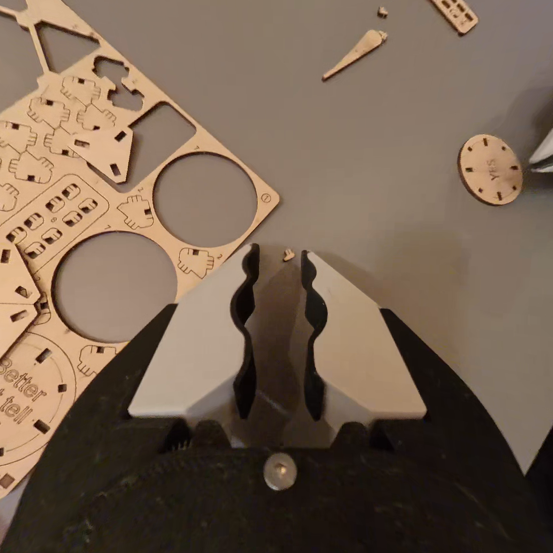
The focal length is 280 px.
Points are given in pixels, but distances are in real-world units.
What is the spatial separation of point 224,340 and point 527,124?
0.28 metres

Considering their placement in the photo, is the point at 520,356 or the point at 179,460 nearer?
the point at 179,460

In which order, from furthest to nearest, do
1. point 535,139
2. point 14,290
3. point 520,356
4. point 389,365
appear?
point 535,139, point 520,356, point 14,290, point 389,365

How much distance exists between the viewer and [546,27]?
236 millimetres

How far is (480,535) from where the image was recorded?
0.136 ft

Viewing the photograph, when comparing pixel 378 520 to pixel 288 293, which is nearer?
pixel 378 520

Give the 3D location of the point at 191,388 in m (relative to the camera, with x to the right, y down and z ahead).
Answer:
(-0.021, 0.027, 0.069)

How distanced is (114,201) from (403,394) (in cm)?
14.8

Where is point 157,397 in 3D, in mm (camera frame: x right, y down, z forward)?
(-28, 29, 67)

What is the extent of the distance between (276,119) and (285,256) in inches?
3.31

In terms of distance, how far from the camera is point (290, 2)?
0.18 metres

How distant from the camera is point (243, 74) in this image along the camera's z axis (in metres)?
0.17

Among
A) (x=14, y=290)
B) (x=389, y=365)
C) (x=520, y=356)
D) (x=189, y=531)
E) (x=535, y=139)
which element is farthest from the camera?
(x=535, y=139)

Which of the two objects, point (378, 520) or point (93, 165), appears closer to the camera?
point (378, 520)

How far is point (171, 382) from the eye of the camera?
0.07 meters

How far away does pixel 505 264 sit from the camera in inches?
7.34

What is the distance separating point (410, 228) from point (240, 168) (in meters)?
0.11

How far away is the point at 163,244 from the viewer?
0.463 feet

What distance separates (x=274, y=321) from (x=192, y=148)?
103 mm

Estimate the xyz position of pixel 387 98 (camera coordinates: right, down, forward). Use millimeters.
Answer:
(75, -120, 189)

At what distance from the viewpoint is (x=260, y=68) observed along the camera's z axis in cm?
17.3

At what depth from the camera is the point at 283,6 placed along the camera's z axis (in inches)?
7.24

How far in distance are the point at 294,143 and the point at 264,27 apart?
79 mm
